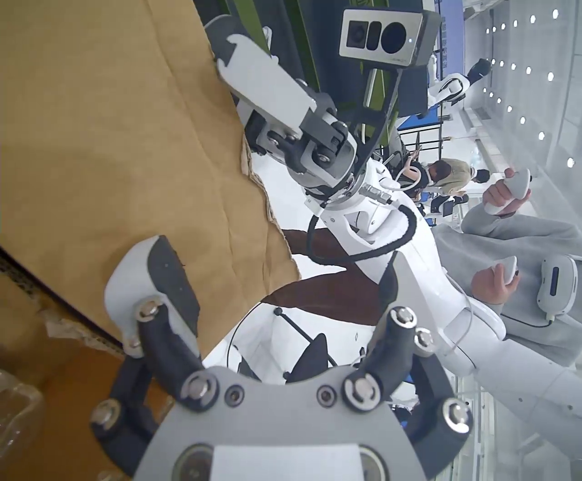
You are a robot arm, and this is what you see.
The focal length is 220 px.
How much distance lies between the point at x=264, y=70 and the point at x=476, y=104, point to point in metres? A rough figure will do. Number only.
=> 7.63
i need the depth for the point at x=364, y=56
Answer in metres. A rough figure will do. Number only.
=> 0.16
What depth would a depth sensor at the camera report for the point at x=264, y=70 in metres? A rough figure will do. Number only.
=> 0.11
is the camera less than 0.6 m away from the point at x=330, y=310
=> no
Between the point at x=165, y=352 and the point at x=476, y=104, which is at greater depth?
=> point at x=476, y=104
